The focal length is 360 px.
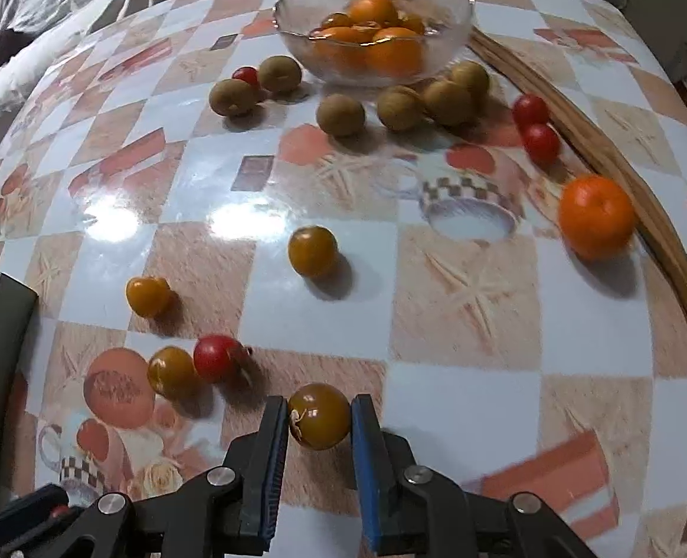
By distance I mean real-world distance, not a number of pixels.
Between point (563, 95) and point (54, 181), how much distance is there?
384mm

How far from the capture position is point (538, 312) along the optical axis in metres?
0.14

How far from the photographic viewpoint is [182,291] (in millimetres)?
167

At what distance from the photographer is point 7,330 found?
15.9cm

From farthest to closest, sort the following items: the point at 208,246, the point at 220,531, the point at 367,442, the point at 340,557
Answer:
the point at 208,246, the point at 340,557, the point at 367,442, the point at 220,531

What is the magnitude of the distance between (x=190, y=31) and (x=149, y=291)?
0.992ft

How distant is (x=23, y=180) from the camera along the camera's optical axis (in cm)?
24.6

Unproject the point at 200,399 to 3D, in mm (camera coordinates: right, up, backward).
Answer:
(-63, -52, -145)

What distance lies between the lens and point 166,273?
0.565 feet

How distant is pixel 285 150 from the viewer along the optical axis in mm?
192

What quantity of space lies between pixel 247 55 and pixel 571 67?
24.9cm

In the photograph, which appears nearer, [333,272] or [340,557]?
[340,557]

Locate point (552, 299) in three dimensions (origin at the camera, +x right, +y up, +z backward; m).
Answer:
(0.093, -0.007, -0.142)

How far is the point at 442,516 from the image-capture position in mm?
61

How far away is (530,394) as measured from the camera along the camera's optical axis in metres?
0.13

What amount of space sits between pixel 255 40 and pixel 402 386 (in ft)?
0.93

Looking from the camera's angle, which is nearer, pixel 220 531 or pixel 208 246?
pixel 220 531

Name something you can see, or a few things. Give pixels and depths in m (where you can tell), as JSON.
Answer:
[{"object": "dark yellow-brown tomato", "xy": [320, 416], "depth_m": 0.110}, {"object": "orange", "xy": [596, 216], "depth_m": 0.125}, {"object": "curved wooden strip", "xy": [680, 268]}, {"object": "red tomato", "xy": [217, 357], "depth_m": 0.133}]
